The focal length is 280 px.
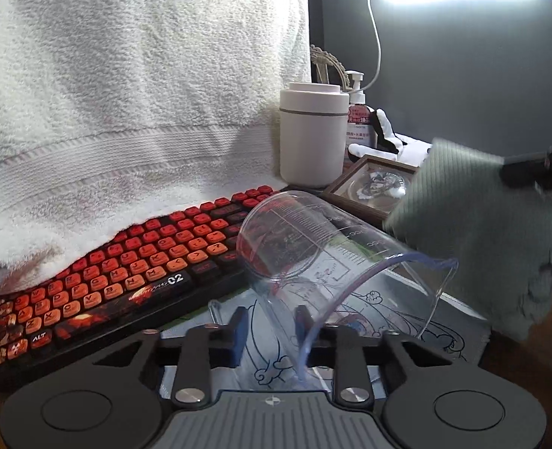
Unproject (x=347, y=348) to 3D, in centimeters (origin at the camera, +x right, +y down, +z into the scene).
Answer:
(2.3, 4.0, 8.1)

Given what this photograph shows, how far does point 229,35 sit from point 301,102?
5.82 inches

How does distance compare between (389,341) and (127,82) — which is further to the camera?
(127,82)

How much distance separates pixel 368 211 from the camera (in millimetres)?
332

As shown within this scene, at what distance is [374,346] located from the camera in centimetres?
8.5

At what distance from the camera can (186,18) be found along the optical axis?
10.61 inches

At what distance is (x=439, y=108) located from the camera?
0.419 metres

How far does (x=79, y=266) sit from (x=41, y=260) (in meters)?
0.044

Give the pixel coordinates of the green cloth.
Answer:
(492, 241)

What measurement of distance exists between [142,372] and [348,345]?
6.5 cm

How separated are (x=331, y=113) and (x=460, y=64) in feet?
0.979

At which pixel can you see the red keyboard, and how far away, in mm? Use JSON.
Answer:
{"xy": [124, 264], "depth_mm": 238}

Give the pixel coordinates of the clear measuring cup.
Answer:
(334, 257)

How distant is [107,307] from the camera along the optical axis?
0.186 metres

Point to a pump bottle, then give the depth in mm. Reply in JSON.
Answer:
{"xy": [358, 114], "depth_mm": 447}

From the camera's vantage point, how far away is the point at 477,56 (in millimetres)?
329

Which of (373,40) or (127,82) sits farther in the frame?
(373,40)

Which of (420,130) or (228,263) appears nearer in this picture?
(228,263)

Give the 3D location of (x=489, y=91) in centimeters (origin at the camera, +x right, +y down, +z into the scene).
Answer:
(37.8, -24.7, 33.8)

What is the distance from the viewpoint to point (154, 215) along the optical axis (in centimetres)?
30.8

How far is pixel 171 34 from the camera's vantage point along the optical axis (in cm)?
26.7

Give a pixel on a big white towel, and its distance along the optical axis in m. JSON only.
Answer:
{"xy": [124, 99], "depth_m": 0.254}

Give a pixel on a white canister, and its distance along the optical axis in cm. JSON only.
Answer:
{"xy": [313, 136], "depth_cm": 38.0}
